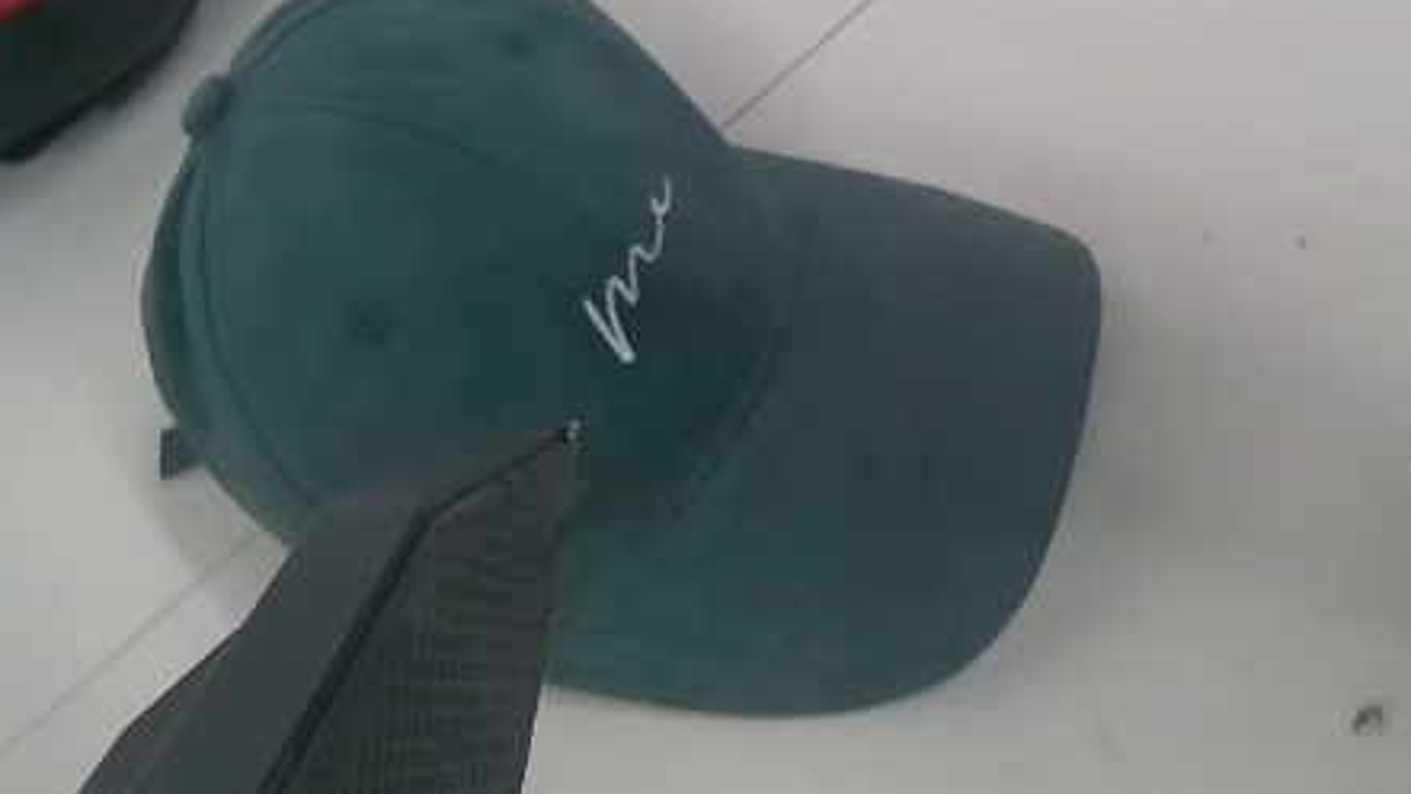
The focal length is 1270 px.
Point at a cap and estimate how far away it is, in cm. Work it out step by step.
Position in the image: (548, 321)
Endpoints: (186, 147), (1038, 570)
Apparent size = sqrt((1038 - 186)**2 + (570 - 147)**2) = 951 px
Actual size ~ 22.5 cm
Distance from the camera = focal length * actual size / apparent size = 1270 * 22.5 / 951 = 30.0 cm
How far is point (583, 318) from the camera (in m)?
0.278
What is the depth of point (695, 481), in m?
0.291
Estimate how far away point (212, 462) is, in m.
0.296
